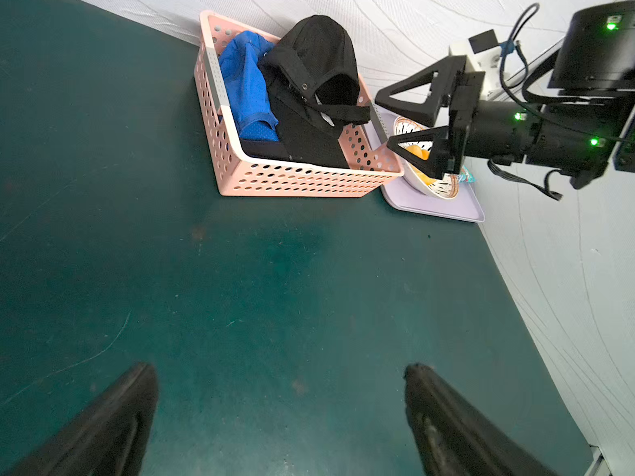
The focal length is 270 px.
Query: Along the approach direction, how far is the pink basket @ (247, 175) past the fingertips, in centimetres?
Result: 22.5
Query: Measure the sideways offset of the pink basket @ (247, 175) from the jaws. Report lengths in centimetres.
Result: 3.4 to the left
